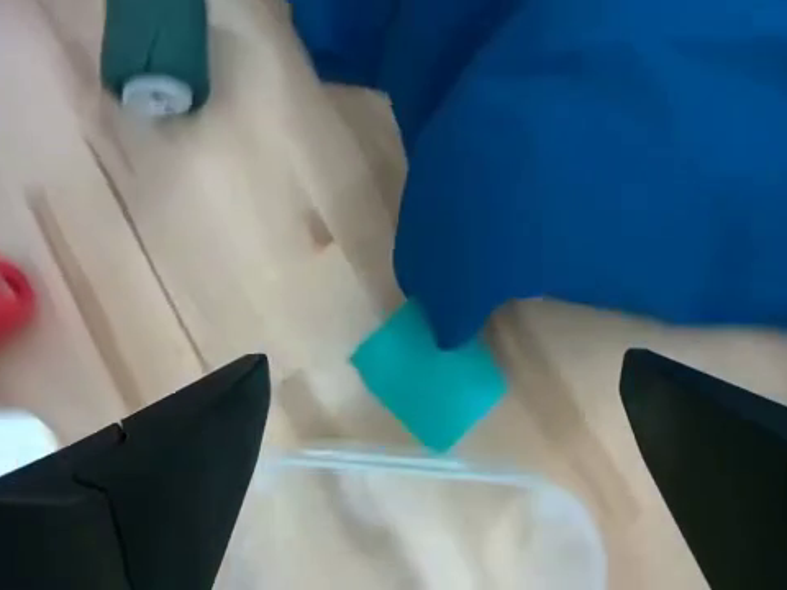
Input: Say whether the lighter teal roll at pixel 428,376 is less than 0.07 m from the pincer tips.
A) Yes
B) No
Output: B
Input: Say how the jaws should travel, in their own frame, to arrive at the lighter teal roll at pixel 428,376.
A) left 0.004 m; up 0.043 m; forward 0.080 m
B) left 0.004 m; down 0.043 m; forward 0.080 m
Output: B
